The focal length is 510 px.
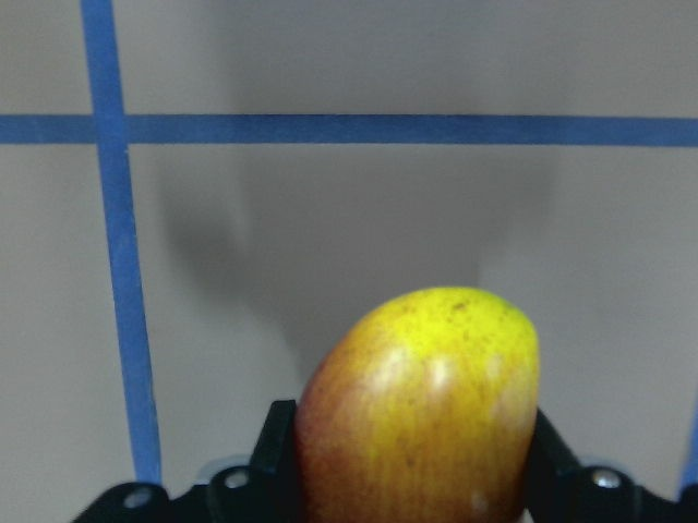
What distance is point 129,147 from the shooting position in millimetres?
193

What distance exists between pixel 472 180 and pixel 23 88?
0.173 metres

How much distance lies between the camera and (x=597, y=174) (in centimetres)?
20.4

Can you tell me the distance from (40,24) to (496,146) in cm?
17.4

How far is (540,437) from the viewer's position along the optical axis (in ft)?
0.426

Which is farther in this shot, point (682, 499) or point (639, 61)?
point (639, 61)

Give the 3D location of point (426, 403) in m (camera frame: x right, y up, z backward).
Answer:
(0.018, -0.034, -0.122)

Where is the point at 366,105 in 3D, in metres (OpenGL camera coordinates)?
(0.006, 0.061, -0.194)

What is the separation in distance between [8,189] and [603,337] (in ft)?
0.826

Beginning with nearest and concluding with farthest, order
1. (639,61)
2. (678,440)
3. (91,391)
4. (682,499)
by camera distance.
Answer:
(682,499)
(639,61)
(91,391)
(678,440)

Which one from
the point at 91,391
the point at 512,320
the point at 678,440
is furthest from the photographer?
the point at 678,440

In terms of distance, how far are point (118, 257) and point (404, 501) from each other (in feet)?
0.483

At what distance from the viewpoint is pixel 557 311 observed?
218mm

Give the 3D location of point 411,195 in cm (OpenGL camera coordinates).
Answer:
(2.4, 2.7, -20.3)

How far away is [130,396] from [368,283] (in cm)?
11.3

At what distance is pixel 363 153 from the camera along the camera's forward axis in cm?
19.8

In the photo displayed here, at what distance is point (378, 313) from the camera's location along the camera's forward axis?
0.469 ft

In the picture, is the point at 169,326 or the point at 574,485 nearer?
the point at 574,485

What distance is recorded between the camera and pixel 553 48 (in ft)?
0.625

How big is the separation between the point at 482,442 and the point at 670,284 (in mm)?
146

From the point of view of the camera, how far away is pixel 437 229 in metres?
0.207

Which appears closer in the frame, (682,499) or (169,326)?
(682,499)

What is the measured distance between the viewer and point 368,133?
0.644 feet
